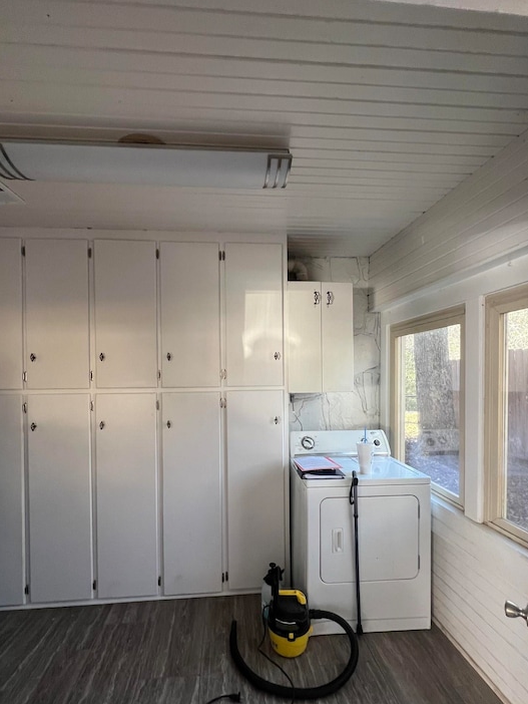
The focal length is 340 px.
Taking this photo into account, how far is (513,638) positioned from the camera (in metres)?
1.49

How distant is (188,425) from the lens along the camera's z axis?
92.6 inches

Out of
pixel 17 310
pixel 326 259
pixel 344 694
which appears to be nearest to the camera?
pixel 344 694

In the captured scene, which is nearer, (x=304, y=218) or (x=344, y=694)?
(x=344, y=694)

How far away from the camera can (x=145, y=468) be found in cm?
228

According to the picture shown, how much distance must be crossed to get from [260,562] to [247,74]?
8.63 ft

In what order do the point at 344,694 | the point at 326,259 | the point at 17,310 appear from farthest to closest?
the point at 326,259 > the point at 17,310 > the point at 344,694

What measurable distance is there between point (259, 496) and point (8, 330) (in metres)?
2.03

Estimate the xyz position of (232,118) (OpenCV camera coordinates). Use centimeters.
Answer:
(-12, -87, 137)

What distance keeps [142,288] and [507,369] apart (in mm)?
2221

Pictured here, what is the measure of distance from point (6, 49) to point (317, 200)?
1.45 metres

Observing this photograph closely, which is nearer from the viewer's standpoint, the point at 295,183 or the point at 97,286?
the point at 295,183

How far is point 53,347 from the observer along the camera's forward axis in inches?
89.5

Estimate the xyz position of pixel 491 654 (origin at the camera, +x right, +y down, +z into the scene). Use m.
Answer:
(1.11, 1.49, 1.61)

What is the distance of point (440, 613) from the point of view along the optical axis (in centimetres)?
200

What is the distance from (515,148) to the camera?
1545 millimetres

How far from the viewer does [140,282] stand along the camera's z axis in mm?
2373

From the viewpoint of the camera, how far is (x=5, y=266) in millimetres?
2275

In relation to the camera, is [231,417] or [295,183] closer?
[295,183]

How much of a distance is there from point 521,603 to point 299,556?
1.19 metres

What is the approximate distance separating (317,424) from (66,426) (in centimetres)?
192

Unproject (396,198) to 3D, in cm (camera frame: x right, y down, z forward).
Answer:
(75, -86, 206)

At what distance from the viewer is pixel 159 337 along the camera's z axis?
2.37m
